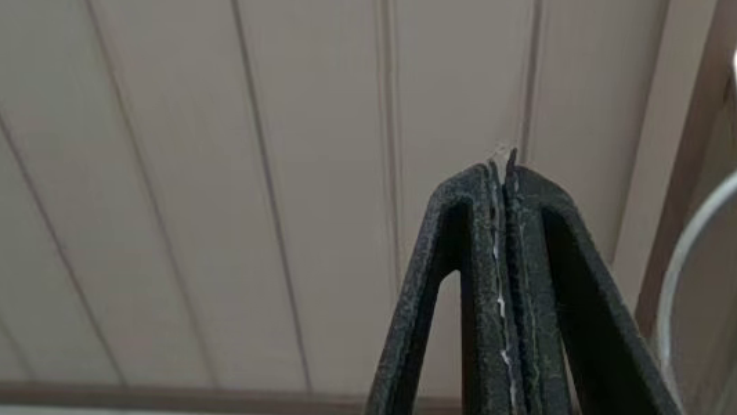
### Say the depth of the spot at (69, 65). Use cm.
About 78 cm.

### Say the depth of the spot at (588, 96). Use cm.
About 76 cm.

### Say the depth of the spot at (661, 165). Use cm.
About 61 cm.

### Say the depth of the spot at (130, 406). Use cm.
About 117 cm.

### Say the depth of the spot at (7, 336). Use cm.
About 109 cm.

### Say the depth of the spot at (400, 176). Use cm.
About 85 cm.

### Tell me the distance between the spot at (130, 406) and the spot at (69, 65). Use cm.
About 54 cm.

